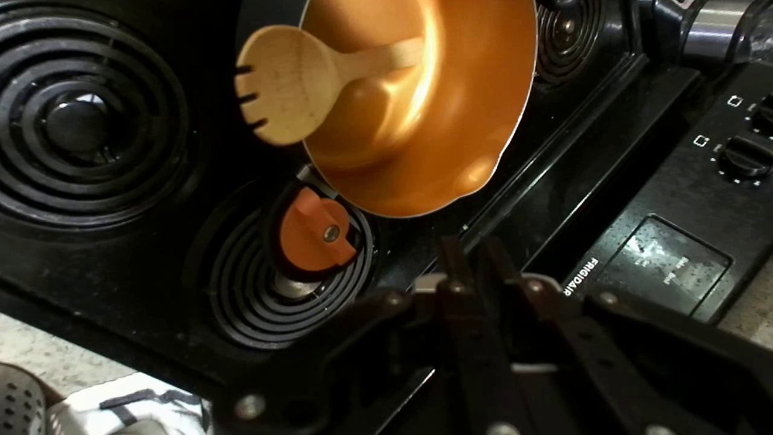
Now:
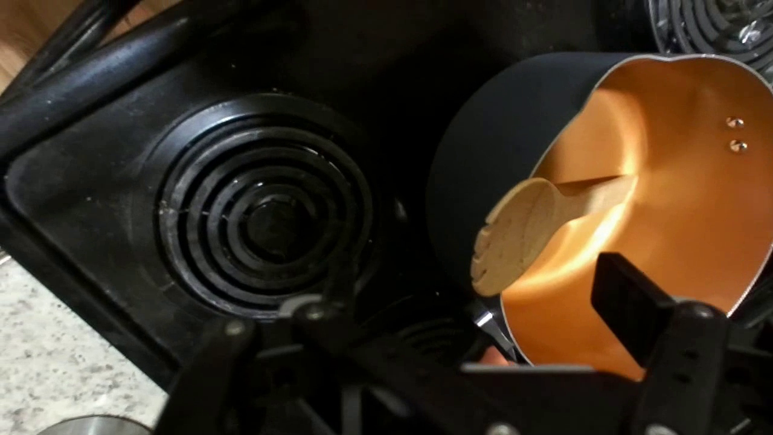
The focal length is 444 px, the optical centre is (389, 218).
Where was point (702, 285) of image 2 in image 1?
[493, 120]
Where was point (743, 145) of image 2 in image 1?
out of view
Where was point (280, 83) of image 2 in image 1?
out of view
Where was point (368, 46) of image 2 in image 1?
out of view
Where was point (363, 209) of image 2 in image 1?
[175, 98]
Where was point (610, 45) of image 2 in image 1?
out of view
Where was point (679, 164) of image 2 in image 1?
[466, 19]
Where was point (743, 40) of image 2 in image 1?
out of view
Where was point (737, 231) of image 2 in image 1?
[510, 68]
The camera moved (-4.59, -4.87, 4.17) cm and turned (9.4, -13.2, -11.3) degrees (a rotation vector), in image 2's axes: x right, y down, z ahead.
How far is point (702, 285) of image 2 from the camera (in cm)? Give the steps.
In image 1: (493, 120)
Lens distortion: small
Without the rotation = (493, 120) rotated by (-9.4, 13.2, 11.3) degrees = (617, 223)
Parallax in x = 617 − 702 = -85 px
Pixels from centre = 617 − 389 = 228 px
Depth = (focal length × move right − pixels from centre × move ahead) / parallax = (444 × (-4.59) − 228 × 4.17) / (-85) = (-2037.96 − 950.76) / (-85) = -2988.72 / (-85) = 35.2 cm
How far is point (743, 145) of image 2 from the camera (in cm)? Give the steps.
In image 1: out of view, so can't triangulate
Estimated depth ≈ 31.7 cm
